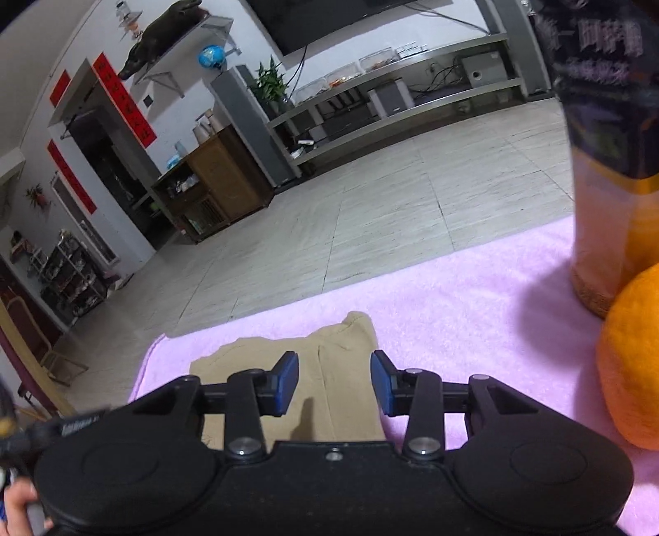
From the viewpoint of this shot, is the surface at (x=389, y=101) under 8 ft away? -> Yep.
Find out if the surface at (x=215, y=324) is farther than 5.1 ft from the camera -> Nope.
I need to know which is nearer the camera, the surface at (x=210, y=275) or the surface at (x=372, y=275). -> The surface at (x=372, y=275).
